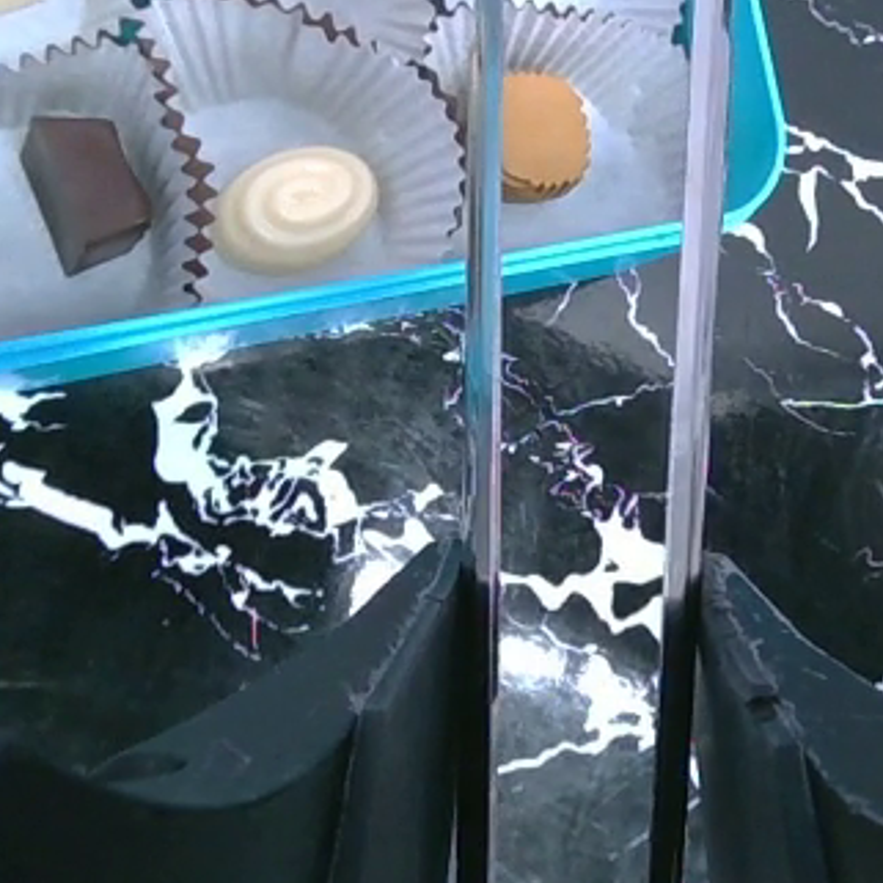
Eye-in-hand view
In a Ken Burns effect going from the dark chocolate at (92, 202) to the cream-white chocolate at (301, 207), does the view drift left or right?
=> right
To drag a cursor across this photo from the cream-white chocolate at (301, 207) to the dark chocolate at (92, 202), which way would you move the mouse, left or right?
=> left
